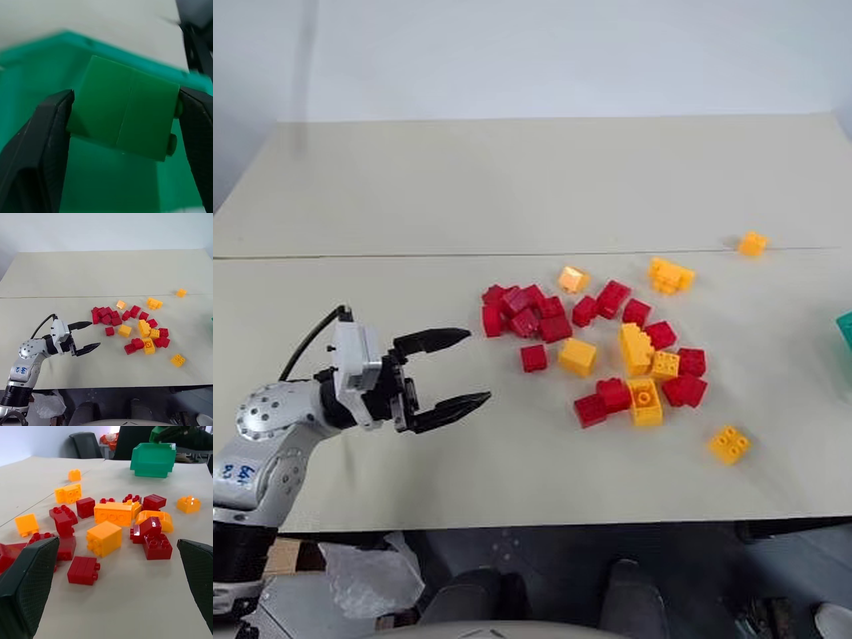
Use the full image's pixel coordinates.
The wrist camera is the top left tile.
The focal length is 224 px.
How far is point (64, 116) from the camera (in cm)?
8.6
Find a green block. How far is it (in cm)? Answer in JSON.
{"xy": [125, 114], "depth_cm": 8.9}
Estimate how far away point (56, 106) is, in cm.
7.9
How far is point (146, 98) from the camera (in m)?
0.092
